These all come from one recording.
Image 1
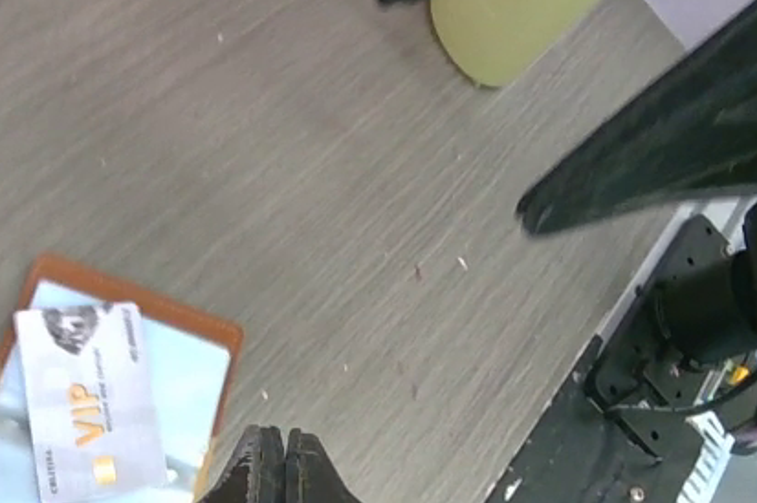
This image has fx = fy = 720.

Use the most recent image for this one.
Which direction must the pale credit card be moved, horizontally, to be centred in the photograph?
right
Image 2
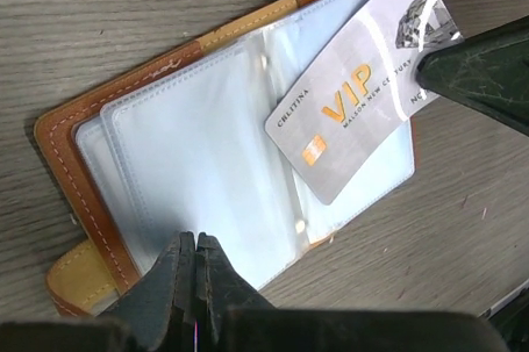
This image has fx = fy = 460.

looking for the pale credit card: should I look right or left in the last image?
right
